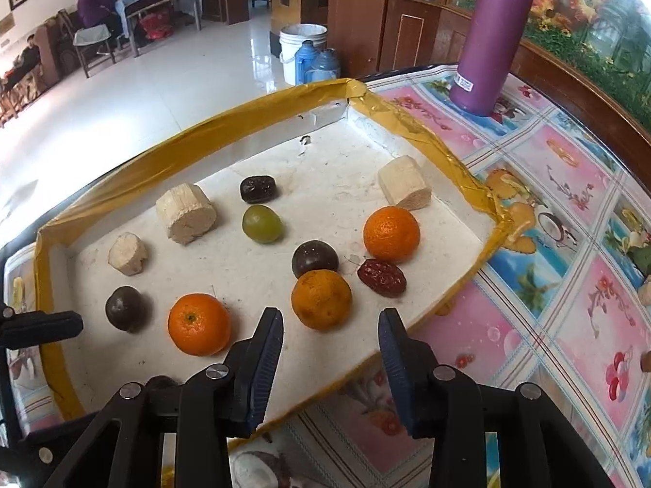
Width-wise, the green fruit @ (261, 224) comes in at 2.7 cm.
